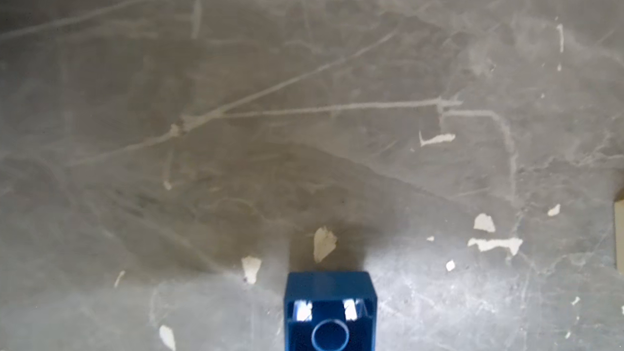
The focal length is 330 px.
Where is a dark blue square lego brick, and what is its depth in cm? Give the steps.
Pixel: (329, 305)
Endpoints: (285, 327), (375, 325)
Apparent size = sqrt((375 - 285)**2 + (327 - 325)**2) = 90 px
True size ~ 3.1 cm
Depth = focal length * true size / apparent size = 330 * 3.1 / 90 = 11.4 cm
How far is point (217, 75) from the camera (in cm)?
11.0
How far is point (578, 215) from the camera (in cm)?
13.9
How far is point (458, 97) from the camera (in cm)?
12.1
